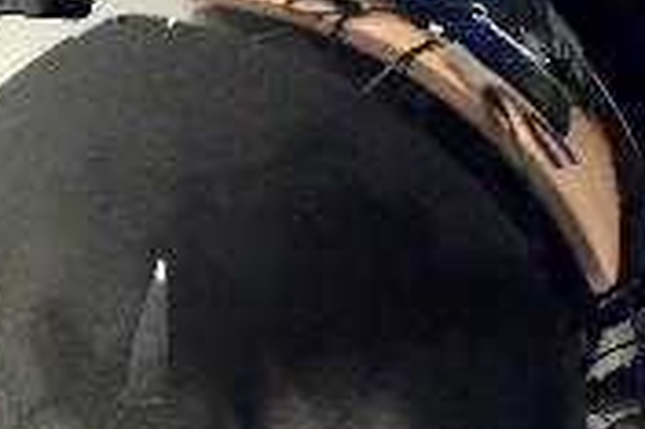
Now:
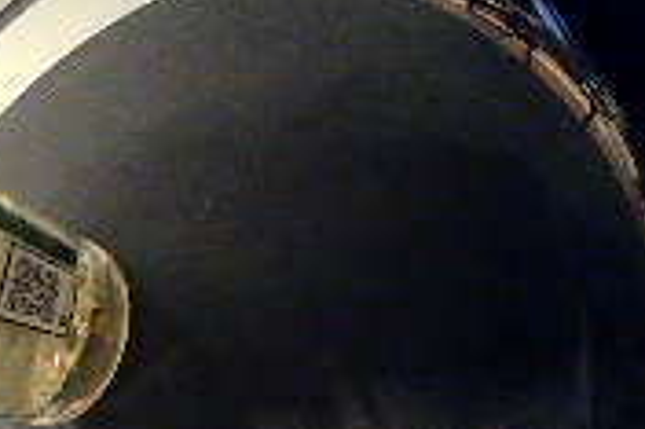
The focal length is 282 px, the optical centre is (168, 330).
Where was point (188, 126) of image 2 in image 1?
[1, 204]
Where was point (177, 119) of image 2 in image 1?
out of view
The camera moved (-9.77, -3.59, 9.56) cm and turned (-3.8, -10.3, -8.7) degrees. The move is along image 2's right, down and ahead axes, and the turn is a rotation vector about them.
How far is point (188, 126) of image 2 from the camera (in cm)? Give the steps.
In image 1: (1, 204)
Lens distortion: too large to triangulate
Depth by eye ≈ 12.6 cm
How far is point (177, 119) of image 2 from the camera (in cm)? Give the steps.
In image 1: out of view, so can't triangulate
Depth by eye ≈ 13.1 cm
